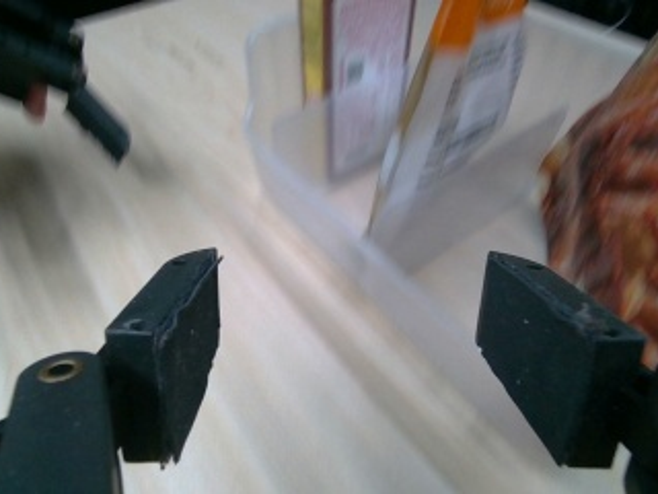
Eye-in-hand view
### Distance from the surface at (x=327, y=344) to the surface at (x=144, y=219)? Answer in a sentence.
The Euclidean distance from the surface at (x=144, y=219) to the surface at (x=327, y=344) measures 13.7 cm.

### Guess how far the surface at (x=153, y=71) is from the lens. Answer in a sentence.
In camera coordinates, the surface at (x=153, y=71) has a depth of 37.9 cm.

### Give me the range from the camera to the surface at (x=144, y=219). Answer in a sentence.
The photo places the surface at (x=144, y=219) at a depth of 26.3 cm.

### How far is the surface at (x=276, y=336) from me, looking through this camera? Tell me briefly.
The surface at (x=276, y=336) sits 21.3 cm from the camera.

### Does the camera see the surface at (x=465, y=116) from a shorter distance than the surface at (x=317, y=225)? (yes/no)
Yes.

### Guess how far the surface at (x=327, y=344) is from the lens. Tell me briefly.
The surface at (x=327, y=344) sits 21.0 cm from the camera.

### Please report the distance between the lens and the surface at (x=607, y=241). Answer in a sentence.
The surface at (x=607, y=241) has a depth from the camera of 16.6 cm.

